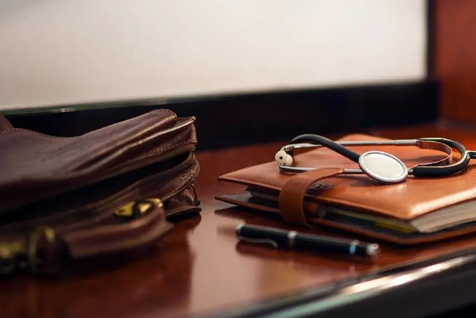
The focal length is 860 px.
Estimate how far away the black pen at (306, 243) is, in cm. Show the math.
Opposite edges: (235, 231), (378, 253)
True span across the view ≈ 14.4 cm
Span in pixels = √((378 − 235)² + (253 − 231)²) = 145 px
Distance from the camera = focal length × true span / span in pixels = 860 × 14.4 / 145 = 85.4 cm
